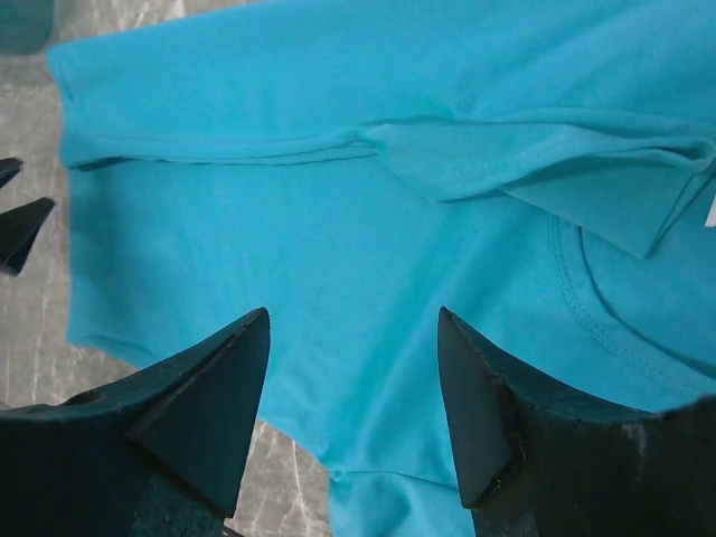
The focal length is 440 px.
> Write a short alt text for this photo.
Two black gripper fingers hover over a crumpled piece of bright blue fabric on a mottled grey surface.
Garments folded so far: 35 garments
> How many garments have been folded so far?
So far, 35 garments have been folded.
> Depth estimate for the cloth at (x=358, y=257), please. Roughly is fine.
Roughly 29 cm
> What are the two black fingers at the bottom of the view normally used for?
Gripping and picking up objects
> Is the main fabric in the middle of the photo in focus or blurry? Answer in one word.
Focused
